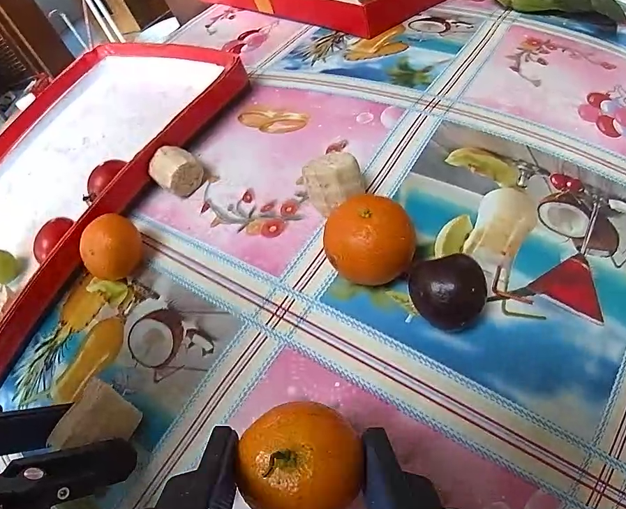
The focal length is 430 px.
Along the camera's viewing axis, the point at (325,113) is 0.250m out.
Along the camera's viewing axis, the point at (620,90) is 0.213m out.
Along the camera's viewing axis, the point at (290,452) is 0.093m out.
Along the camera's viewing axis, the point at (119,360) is 0.186m out.
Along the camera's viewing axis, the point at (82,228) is 0.213m out.
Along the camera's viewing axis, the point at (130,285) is 0.212m out.
